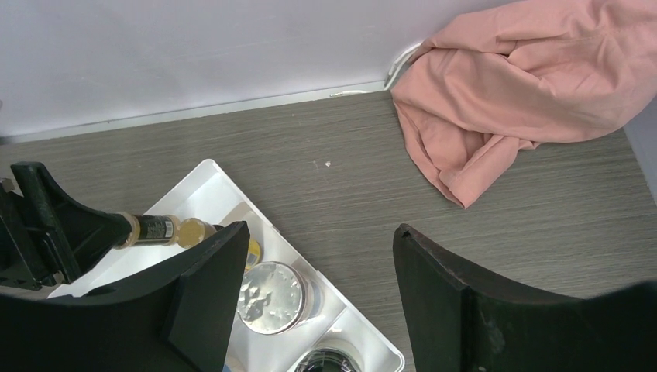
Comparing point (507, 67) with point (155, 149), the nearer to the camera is point (507, 67).
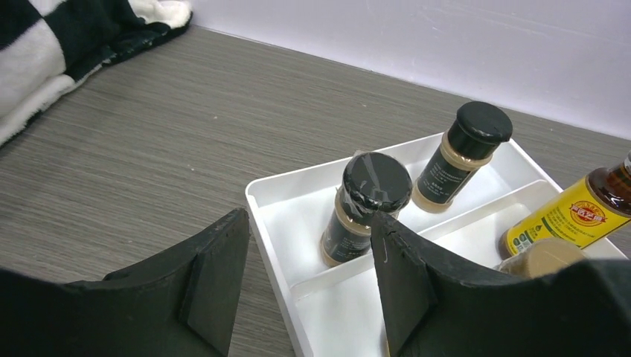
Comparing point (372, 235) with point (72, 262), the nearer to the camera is point (372, 235).
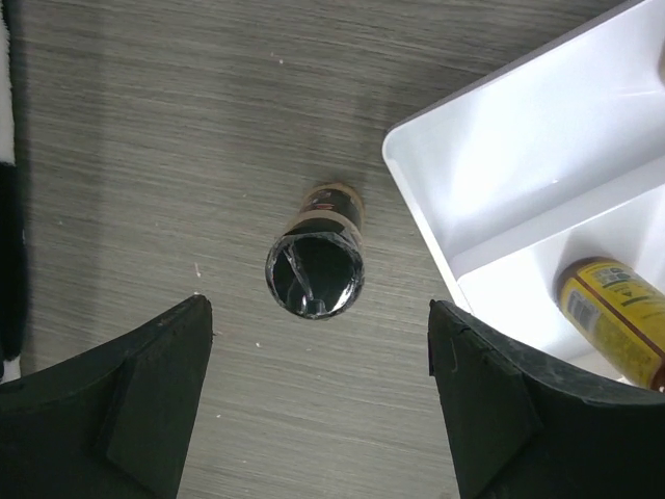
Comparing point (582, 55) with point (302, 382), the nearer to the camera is point (582, 55).
